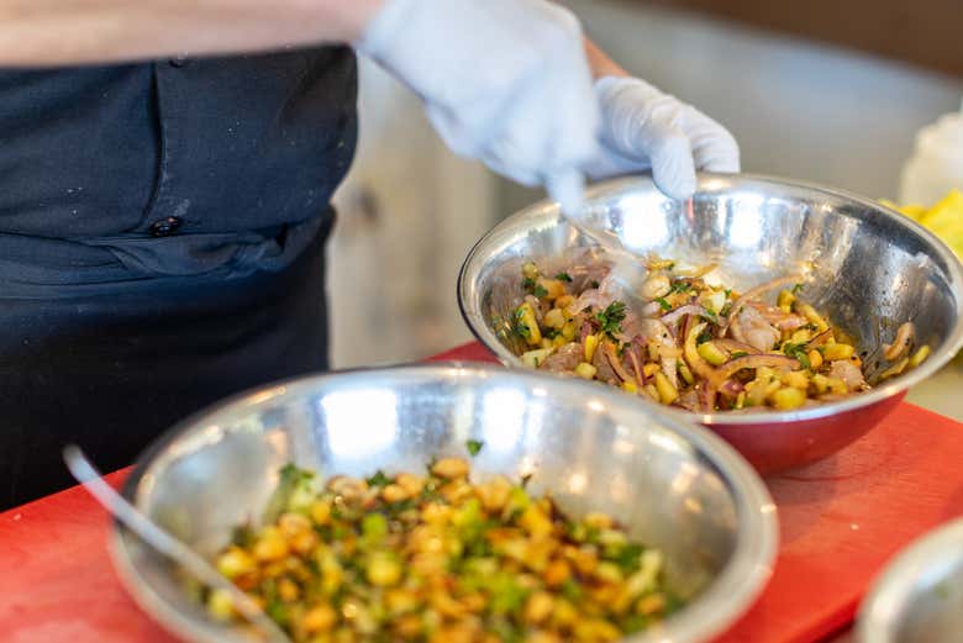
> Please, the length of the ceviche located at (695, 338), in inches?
It measures roughly 9 inches.
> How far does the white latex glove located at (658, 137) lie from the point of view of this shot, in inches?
43 inches, roughly.
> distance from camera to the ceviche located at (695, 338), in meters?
Approximately 1.02 meters.
